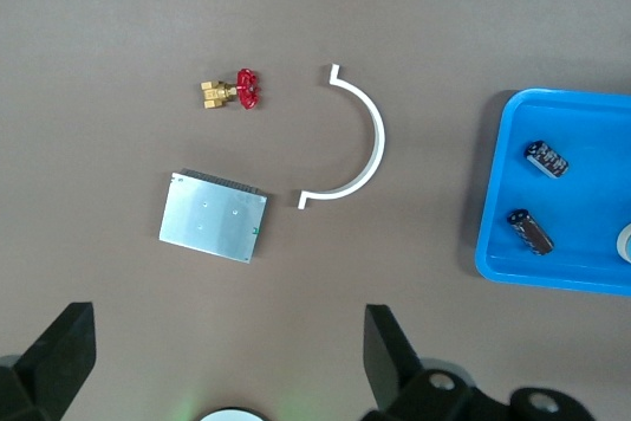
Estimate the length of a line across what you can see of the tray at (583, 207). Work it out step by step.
Actual size ~ 26.2 cm
Opposite edges: (552, 286), (569, 92)
Size in pixels = sqrt((569 - 552)**2 + (286 - 92)**2) = 195 px
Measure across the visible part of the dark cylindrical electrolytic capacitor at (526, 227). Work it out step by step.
Actual size ~ 7.1 cm
Opposite edges: (512, 210), (547, 253)
Size in pixels = sqrt((547 - 512)**2 + (253 - 210)**2) = 55 px
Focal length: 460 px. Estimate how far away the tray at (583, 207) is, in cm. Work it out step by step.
Depth = focal length * actual size / size in pixels = 460 * 26.2 / 195 = 61.8 cm
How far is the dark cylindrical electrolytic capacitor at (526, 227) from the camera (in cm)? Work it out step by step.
Depth = focal length * actual size / size in pixels = 460 * 7.1 / 55 = 59.4 cm
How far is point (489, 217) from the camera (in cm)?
59.9
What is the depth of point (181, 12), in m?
0.606
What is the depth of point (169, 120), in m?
0.634
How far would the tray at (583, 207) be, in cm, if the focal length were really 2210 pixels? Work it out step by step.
Depth = focal length * actual size / size in pixels = 2210 * 26.2 / 195 = 296.9 cm
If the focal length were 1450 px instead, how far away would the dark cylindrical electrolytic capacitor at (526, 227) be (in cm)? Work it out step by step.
Depth = focal length * actual size / size in pixels = 1450 * 7.1 / 55 = 187.2 cm
